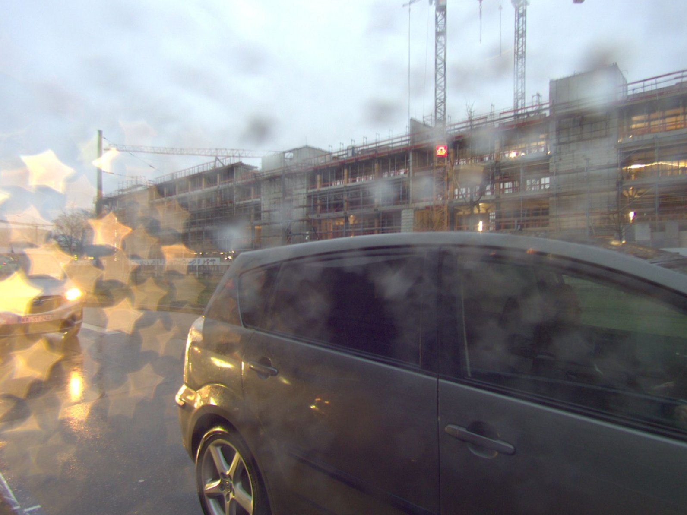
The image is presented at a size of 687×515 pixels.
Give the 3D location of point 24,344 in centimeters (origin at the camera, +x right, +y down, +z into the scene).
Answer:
(-552, 146, 741)

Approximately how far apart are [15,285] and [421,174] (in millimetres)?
48477

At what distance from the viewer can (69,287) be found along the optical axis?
26.0 ft

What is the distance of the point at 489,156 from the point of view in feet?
33.1

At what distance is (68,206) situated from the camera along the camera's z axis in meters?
29.9

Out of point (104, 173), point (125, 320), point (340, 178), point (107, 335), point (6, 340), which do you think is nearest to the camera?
point (6, 340)

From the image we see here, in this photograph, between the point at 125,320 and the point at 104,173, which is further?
the point at 104,173

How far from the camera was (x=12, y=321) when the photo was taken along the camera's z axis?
23.9 feet

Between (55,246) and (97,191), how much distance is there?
22.2m

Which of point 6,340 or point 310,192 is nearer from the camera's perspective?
point 6,340

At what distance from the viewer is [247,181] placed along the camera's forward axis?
75.8 meters

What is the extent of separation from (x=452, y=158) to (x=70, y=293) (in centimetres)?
891

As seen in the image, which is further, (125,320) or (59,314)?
(125,320)

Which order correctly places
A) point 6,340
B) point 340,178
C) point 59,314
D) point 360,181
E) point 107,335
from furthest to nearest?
point 340,178
point 360,181
point 107,335
point 59,314
point 6,340

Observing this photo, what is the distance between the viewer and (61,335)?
299 inches

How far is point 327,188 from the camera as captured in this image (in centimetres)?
6912

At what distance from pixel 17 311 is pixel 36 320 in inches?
12.0

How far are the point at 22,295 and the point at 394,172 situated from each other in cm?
5041

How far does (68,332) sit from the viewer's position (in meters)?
7.75

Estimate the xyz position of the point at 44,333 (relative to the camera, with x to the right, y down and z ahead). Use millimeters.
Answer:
(-5303, 1301, 7597)

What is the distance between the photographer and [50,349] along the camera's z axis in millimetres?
7560

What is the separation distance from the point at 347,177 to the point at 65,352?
5464 cm

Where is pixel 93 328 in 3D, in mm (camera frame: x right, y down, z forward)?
(-5586, 1542, 9571)
